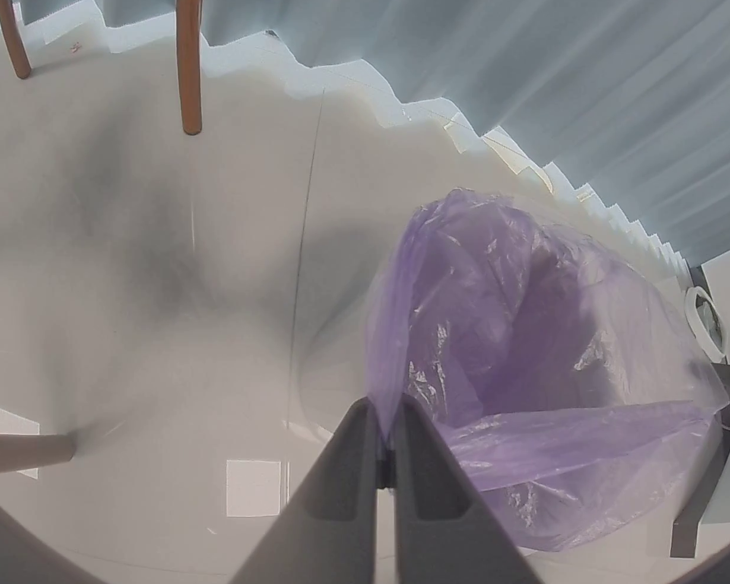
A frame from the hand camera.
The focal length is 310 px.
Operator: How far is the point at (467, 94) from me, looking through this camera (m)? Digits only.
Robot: 0.581
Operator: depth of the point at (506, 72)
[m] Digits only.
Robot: 0.490
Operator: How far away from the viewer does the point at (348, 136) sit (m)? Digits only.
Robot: 0.493
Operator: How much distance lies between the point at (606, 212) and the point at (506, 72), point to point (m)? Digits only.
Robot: 0.739
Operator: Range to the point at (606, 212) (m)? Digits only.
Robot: 0.900
